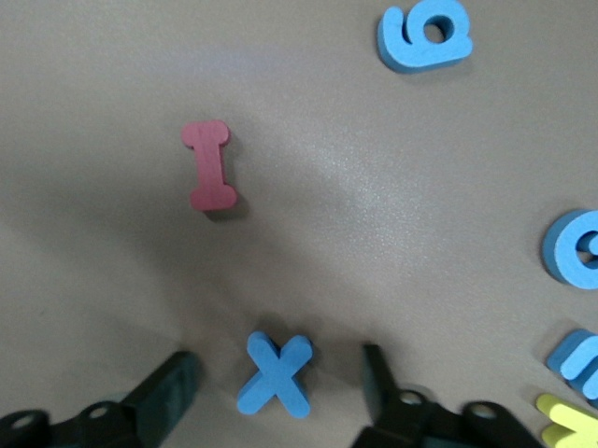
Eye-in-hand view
Need depth of point (466,315) from the camera. Give it in inches. Format: JSON
Answer:
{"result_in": 5.9}
What's the distance from my viewpoint to point (217,363) (inches)? Format: JSON
Answer:
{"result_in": 5.7}
Depth reading at point (247,238) (inches)? Format: JSON
Answer:
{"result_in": 5.6}
